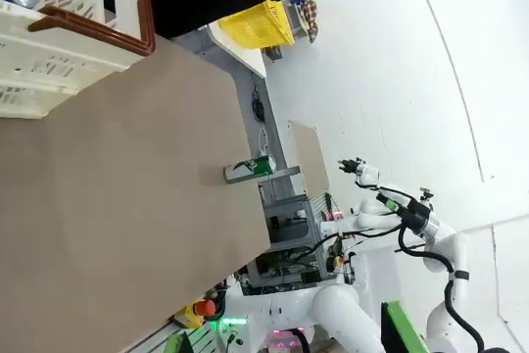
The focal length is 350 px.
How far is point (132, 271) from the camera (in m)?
0.537
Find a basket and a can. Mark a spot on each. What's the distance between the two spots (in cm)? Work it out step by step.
Basket: at (262, 26), depth ≈ 116.8 cm
Can: at (259, 167), depth ≈ 91.6 cm
Difference across the image ≈ 55.1 cm
Depth difference = 116.8 − 91.6 = 25.2 cm
Distance = √(difference across the image² + depth difference²) = √(55.1² + 25.2²) = 60.6 cm
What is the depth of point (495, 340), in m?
3.176
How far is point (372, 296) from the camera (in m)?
2.456
